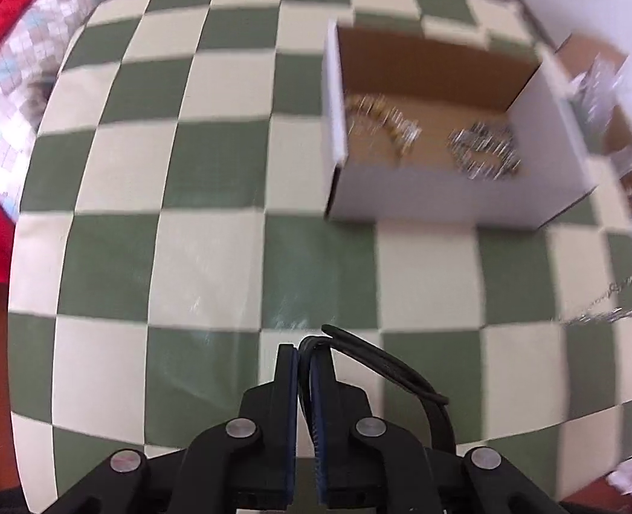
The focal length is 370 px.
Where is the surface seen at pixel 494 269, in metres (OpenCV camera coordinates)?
(0.130, 0.009, 0.247)

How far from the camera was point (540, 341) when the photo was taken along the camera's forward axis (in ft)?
0.767

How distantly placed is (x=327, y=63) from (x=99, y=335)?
231 mm

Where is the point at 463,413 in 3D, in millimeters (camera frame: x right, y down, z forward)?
(99, 103, 216)

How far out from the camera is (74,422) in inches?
7.60

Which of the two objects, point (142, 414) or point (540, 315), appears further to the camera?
point (540, 315)

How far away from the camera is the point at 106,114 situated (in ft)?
0.860

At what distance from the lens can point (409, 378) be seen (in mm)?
125

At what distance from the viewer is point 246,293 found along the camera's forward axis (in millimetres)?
229

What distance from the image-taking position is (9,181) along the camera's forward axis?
27.6 centimetres

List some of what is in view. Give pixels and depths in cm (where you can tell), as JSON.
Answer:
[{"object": "black cord band", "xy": [389, 370]}, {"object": "green-and-cream checked table", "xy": [208, 234], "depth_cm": 23.9}]

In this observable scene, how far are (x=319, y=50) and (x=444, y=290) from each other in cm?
22.9

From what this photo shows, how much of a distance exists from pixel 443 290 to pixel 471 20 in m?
0.320

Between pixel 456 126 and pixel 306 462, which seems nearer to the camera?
pixel 306 462

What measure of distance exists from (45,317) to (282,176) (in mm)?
202

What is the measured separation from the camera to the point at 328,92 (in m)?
0.215

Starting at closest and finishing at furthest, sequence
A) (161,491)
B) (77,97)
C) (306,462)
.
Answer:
(161,491), (306,462), (77,97)

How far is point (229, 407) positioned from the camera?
208 millimetres
